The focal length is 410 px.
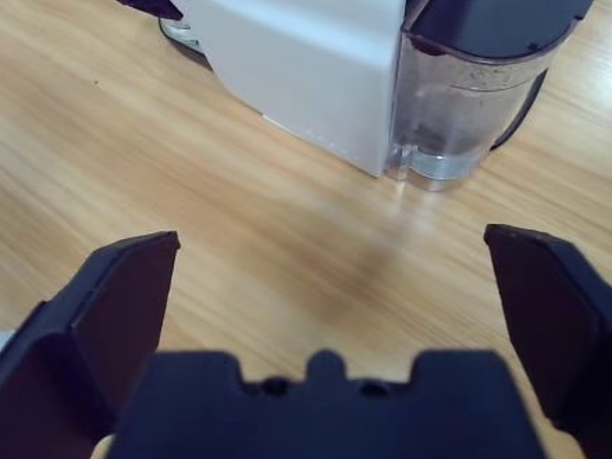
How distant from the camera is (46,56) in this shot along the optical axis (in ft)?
1.496

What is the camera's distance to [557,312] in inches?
3.32

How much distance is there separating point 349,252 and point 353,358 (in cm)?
8.7

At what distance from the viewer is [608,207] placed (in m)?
0.328

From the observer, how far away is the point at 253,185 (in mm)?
378

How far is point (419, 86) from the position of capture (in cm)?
23.1

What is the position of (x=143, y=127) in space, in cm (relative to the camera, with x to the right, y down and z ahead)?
(-15.6, -9.8, 41.2)

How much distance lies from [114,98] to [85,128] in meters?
0.042

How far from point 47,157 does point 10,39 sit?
16.3 centimetres

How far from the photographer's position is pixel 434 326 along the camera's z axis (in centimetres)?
31.9

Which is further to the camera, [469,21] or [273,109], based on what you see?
[273,109]

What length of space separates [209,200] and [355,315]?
6.53 inches

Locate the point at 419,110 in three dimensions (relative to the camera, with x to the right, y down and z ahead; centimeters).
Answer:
(6.9, -7.2, 25.2)

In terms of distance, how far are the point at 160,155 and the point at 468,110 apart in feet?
0.927

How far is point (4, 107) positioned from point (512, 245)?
0.511 m

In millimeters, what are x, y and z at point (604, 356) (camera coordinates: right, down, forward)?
(54, 23, 72)

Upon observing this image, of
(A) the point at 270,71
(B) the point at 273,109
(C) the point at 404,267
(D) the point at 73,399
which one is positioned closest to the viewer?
(D) the point at 73,399

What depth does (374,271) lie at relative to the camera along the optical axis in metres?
0.339

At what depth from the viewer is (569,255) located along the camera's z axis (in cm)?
8.8

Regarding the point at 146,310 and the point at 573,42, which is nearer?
the point at 146,310

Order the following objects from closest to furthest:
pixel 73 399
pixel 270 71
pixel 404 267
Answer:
pixel 73 399, pixel 270 71, pixel 404 267

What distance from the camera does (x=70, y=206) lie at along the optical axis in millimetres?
396
